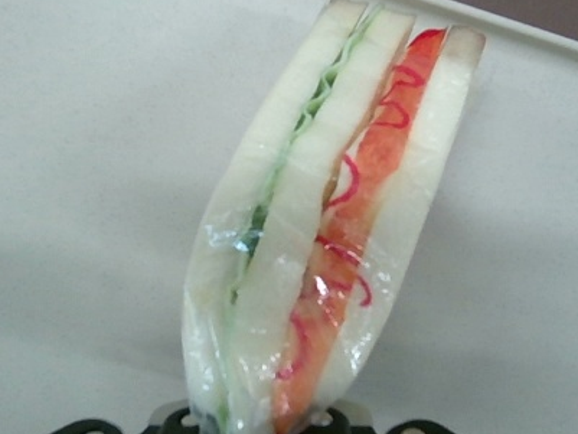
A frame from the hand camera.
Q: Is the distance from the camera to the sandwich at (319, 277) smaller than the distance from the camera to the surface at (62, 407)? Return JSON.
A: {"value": true}
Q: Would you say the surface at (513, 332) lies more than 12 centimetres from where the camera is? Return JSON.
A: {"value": true}
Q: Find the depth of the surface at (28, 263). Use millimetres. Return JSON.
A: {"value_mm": 233}
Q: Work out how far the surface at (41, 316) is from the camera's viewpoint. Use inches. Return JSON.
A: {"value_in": 9}
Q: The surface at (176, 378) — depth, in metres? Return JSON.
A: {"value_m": 0.24}
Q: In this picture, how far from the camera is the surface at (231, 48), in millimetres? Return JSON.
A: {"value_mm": 210}
